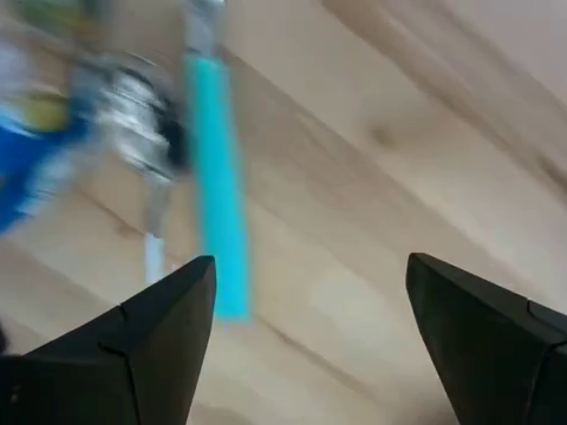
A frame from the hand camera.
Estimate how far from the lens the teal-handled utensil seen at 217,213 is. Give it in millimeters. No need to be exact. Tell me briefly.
The z-distance from the camera to the teal-handled utensil seen at 217,213 is 160 millimeters.

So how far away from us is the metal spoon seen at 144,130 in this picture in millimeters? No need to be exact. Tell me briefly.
Looking through the camera, the metal spoon seen at 144,130 is about 143 millimeters away.

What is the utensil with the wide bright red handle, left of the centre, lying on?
The handle is teal, not red

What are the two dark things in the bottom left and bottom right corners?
gripper fingers

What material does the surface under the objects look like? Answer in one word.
wood

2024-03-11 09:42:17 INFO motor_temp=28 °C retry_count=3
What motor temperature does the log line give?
28 °C

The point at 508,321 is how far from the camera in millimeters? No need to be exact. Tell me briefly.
In this image, the depth of the point at 508,321 is roughly 67 millimeters.

